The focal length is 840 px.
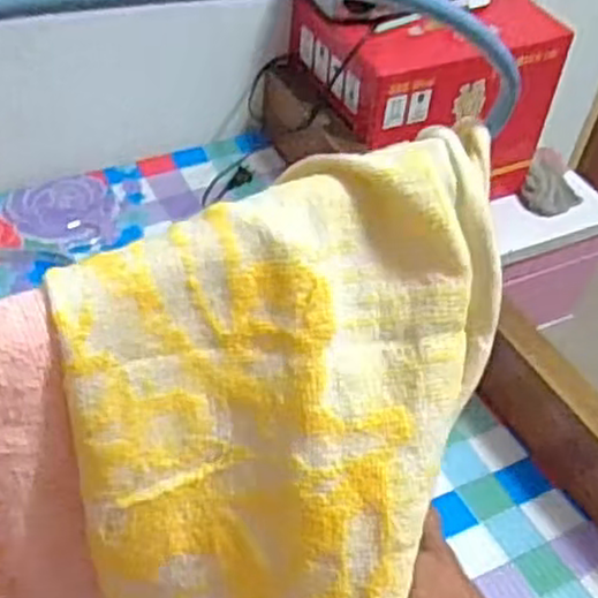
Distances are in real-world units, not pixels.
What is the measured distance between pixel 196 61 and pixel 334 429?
1.084 m

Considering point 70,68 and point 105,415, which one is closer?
point 105,415

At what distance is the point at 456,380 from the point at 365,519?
6.3 cm

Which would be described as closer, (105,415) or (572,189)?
(105,415)

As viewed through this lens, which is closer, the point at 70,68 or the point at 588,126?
the point at 70,68

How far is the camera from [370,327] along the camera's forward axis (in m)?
0.314

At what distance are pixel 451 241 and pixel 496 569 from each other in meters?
0.651

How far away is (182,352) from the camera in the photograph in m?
0.298

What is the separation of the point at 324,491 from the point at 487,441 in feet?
2.348

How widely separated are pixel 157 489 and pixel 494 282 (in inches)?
5.84

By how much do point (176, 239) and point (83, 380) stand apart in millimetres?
58

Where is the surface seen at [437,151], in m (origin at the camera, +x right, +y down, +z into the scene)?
(0.050, -0.052, 0.316)

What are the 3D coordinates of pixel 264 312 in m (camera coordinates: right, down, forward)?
(-0.012, 0.006, 0.303)

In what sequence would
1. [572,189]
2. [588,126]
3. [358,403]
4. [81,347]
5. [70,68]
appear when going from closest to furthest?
[81,347]
[358,403]
[70,68]
[572,189]
[588,126]

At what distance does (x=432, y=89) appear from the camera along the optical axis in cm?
118.2

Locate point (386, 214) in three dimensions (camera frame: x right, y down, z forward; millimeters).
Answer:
(32, -29, 312)

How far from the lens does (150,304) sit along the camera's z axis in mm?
288

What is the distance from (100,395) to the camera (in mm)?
287

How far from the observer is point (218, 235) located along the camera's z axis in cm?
29.5

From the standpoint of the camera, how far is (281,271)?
299 millimetres

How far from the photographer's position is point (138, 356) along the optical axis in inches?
11.43

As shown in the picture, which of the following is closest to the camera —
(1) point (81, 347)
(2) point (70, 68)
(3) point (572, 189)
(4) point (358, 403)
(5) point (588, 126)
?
(1) point (81, 347)

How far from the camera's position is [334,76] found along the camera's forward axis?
1.207 metres
